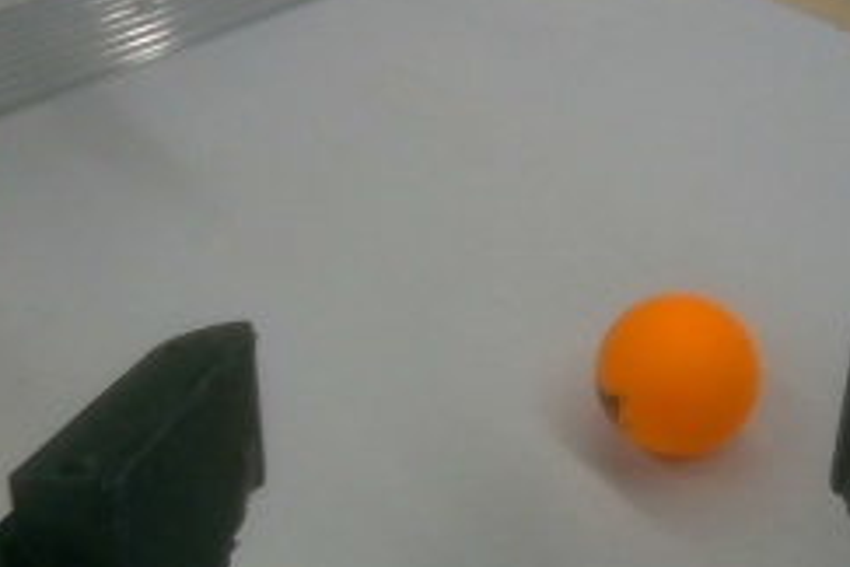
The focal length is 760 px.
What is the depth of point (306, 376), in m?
0.221
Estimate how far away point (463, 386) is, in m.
0.219
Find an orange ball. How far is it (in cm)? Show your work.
Pixel: (676, 376)
Endpoints: (620, 316), (737, 433)
Size in the image = √((737 − 620)² + (433 − 316)²) = 165 px
Physical size ≈ 4.0 cm
Depth = focal length × physical size / size in the image = 760 × 4.0 / 165 = 18.4 cm
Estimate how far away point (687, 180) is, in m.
0.281
